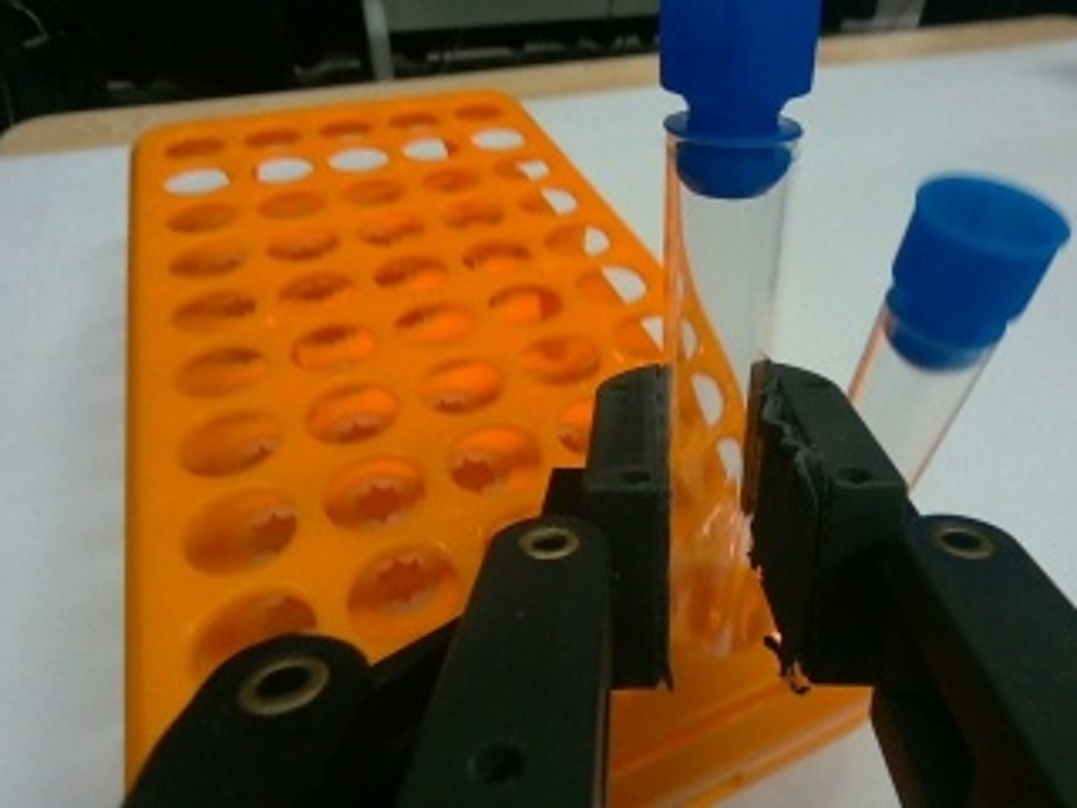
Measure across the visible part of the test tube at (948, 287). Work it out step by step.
True size ≈ 3.2 cm
Opposite edges: (865, 424), (1011, 185)
Size in pixels = √((1011 - 865)² + (424 - 185)²) = 280 px
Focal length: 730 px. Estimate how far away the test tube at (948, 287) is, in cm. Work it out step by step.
Depth = focal length · true size / size in pixels = 730 · 3.2 / 280 = 8.3 cm
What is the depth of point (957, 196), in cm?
8.2
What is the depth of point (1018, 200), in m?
0.08
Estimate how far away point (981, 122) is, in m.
0.41
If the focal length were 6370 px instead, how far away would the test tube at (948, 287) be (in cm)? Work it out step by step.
Depth = focal length · true size / size in pixels = 6370 · 3.2 / 280 = 72.8 cm
